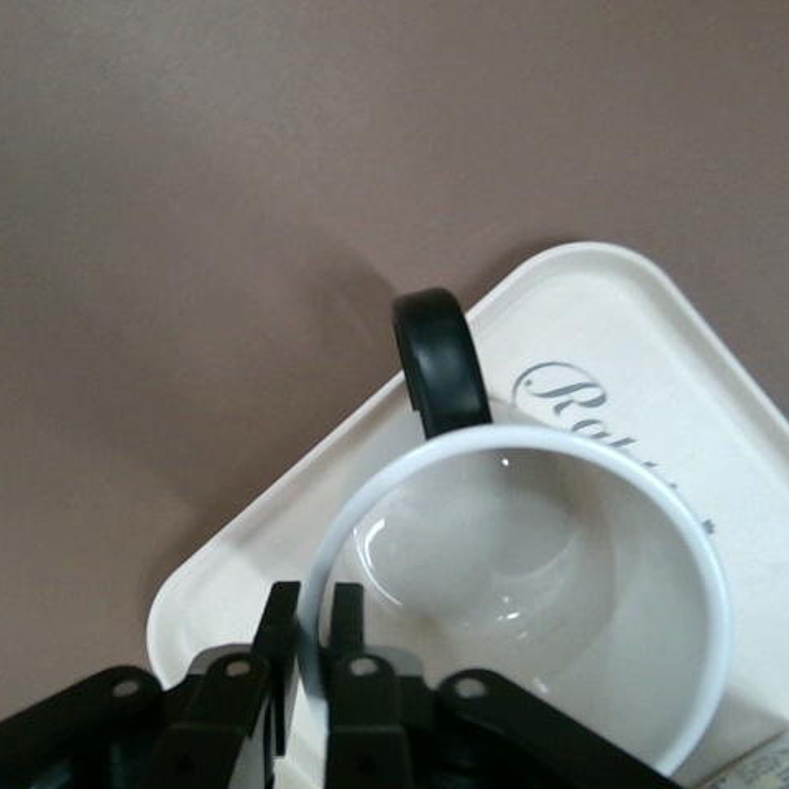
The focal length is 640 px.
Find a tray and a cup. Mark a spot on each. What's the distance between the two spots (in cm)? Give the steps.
Tray: at (589, 337), depth ≈ 21.1 cm
Cup: at (516, 549), depth ≈ 21.8 cm
Offset in the image plane ≈ 7.5 cm
Depth offset = 21.8 - 21.1 = 0.7 cm
Distance = √(offset in the image plane² + depth offset²) = √(7.5² + 0.7²) = 7.5 cm
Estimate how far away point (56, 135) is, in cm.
21.2
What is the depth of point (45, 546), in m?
0.23
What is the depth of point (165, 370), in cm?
22.1
